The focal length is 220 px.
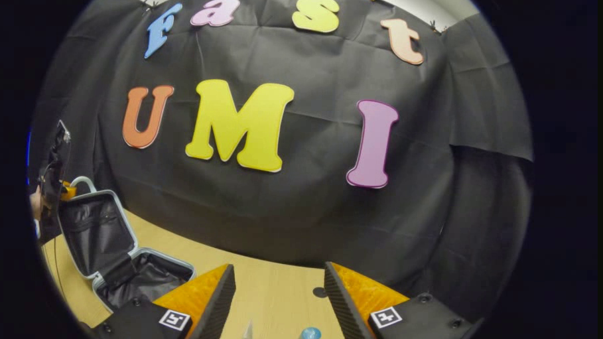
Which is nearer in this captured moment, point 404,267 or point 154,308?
point 154,308

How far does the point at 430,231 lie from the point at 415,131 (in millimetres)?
442

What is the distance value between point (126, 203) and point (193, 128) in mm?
567

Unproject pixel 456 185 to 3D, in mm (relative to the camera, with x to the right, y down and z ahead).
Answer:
(637, 53, 729)

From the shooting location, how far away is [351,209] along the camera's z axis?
72.0 cm

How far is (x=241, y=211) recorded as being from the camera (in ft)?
2.417

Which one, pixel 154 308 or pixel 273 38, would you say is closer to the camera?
pixel 154 308

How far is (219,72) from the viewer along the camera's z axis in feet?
2.235

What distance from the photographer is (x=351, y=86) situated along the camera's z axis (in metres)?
0.674

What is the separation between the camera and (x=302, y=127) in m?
0.691

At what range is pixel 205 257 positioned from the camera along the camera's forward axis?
0.672m

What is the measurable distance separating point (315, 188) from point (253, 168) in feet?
0.718

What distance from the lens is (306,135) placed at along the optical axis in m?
0.693

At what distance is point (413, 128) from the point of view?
2.250ft

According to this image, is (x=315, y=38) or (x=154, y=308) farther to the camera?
(x=315, y=38)

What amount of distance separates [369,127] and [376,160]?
0.399 feet

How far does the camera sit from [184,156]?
0.714 metres

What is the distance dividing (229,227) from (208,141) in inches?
14.45

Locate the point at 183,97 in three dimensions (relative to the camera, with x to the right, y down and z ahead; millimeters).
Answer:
(-420, -316, 680)

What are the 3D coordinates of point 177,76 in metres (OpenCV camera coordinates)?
(-0.450, -0.416, 0.662)

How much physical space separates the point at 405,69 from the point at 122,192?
133.6 centimetres
